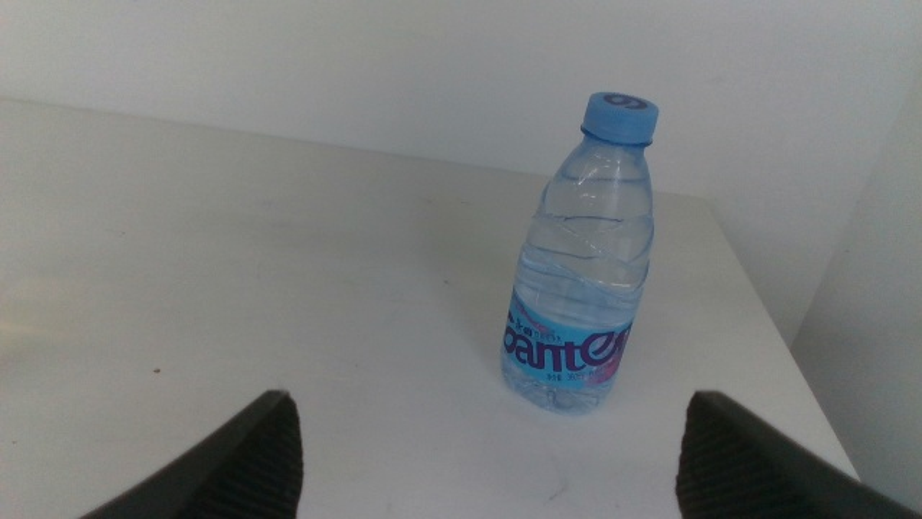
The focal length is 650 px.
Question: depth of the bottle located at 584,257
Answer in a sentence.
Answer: The estimated depth of the bottle located at 584,257 from the camera is 30.0 cm.

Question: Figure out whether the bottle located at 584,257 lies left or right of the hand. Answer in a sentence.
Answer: In the photo, the bottle located at 584,257 is found to the right of the gripper.

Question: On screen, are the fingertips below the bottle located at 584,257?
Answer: Yes.

